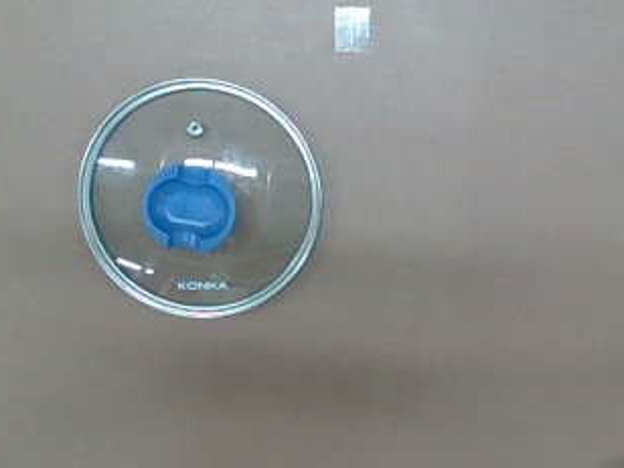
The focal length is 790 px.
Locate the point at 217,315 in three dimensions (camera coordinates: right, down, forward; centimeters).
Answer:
(-6.9, 6.0, 57.9)

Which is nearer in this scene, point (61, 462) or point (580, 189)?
point (580, 189)

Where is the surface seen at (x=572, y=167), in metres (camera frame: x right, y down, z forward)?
(0.189, -0.048, 0.563)

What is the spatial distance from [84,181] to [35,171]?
0.119ft

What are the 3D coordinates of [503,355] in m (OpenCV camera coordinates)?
(0.145, 0.092, 0.587)

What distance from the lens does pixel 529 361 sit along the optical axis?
0.59 metres

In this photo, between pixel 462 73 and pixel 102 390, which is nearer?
pixel 462 73

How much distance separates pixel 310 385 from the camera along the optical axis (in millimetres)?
592

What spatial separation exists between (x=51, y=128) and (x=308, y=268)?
0.681 feet

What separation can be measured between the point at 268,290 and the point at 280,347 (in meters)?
0.05

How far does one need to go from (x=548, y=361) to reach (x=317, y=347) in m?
0.17

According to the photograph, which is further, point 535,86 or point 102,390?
point 102,390

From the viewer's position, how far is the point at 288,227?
0.57 m

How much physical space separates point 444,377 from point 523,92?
0.717 feet

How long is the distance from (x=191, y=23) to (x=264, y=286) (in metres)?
0.19

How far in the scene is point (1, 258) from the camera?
1.894 feet

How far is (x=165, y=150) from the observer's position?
0.56 metres

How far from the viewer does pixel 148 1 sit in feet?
1.79

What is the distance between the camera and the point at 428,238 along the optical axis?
0.57m

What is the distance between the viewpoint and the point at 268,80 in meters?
0.56

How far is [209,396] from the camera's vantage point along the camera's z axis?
0.59 m
